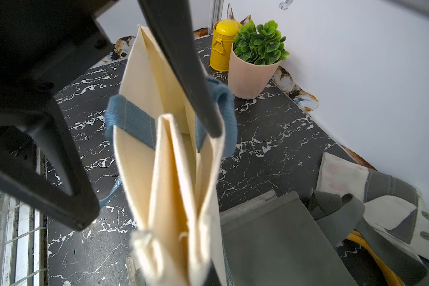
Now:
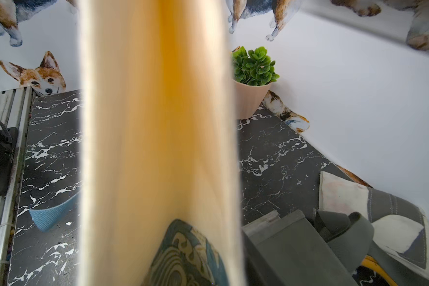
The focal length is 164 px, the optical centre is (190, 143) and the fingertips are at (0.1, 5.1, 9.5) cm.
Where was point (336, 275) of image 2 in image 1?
[321, 247]
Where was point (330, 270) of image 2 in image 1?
[316, 243]
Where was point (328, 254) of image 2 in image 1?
[316, 230]
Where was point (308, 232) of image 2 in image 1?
[300, 211]
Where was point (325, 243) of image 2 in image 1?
[314, 221]
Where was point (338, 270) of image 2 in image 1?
[323, 244]
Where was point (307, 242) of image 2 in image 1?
[298, 219]
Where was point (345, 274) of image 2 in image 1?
[328, 247]
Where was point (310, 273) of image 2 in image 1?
[298, 245]
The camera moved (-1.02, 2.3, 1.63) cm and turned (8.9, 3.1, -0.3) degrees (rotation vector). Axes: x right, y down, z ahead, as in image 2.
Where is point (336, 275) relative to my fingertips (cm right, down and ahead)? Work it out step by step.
In image 1: (321, 247)
Lens distortion: small, but non-square pixels can throw off triangulation
Estimated depth ≈ 22.1 cm
Right of the camera ≈ 19.9 cm
Down from the camera ≈ 16.7 cm
From the fingertips = (right, down, depth) - fingertips = (19.9, 16.7, 22.1) - (0.1, 5.1, 9.5) = (19.8, 11.6, 12.6) cm
Between the fingers? no
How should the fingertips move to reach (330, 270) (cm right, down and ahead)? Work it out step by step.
In image 1: (316, 243)
Lens distortion: small, but non-square pixels can throw off triangulation
Estimated depth ≈ 22.5 cm
Right of the camera ≈ 19.4 cm
Down from the camera ≈ 16.4 cm
From the fingertips = (right, down, depth) - fingertips = (19.4, 16.4, 22.5) - (0.1, 5.1, 9.5) = (19.3, 11.3, 13.0) cm
Between the fingers? no
